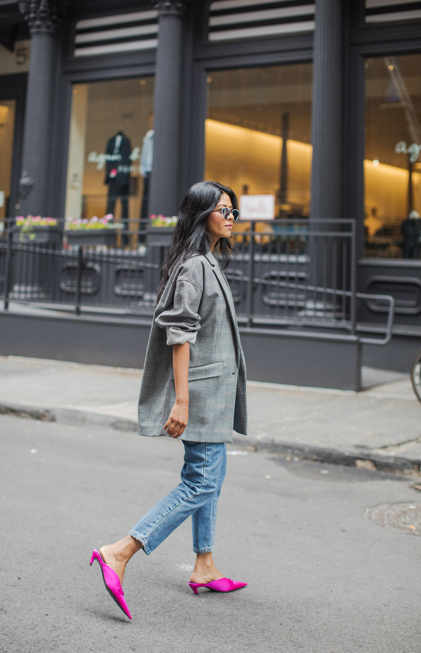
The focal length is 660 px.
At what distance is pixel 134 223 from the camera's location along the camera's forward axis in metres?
11.8

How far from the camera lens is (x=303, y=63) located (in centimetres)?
1080

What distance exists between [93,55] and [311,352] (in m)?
7.62

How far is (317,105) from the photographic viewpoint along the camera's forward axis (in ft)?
31.6

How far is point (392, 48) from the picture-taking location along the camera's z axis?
9.98m

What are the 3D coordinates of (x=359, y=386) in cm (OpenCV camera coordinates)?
(190, 77, 839)

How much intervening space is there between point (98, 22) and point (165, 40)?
2.14m

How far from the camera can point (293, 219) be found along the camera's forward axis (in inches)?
439

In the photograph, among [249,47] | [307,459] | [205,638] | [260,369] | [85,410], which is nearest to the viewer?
[205,638]

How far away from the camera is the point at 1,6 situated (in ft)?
41.3

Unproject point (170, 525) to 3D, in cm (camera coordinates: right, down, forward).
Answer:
(-18, 89, 295)

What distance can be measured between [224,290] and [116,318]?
738 centimetres

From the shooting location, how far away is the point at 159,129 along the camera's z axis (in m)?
11.1

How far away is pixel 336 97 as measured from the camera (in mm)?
9625

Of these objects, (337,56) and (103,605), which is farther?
(337,56)

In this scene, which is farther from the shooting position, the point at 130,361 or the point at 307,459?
the point at 130,361

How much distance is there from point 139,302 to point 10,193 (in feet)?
18.3

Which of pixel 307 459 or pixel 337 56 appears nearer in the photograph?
pixel 307 459

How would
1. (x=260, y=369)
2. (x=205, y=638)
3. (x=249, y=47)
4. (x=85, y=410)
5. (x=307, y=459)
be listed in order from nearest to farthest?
(x=205, y=638)
(x=307, y=459)
(x=85, y=410)
(x=260, y=369)
(x=249, y=47)

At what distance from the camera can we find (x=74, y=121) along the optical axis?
12852 millimetres

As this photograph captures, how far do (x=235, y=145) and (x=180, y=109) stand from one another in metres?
1.24

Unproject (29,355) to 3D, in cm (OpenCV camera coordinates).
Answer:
(-292, 47, 1061)

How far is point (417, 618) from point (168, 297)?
6.02 feet
